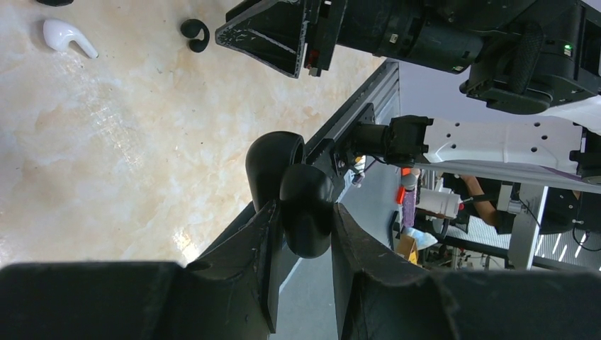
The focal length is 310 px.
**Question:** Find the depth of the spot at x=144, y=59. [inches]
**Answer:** 9.5

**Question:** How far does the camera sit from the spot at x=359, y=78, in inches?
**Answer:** 24.1

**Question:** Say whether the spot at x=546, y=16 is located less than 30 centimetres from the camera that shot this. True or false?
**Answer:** True

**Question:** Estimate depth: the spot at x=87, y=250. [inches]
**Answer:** 8.8

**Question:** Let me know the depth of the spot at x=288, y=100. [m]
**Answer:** 0.415

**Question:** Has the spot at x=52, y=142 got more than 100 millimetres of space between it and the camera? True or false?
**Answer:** True

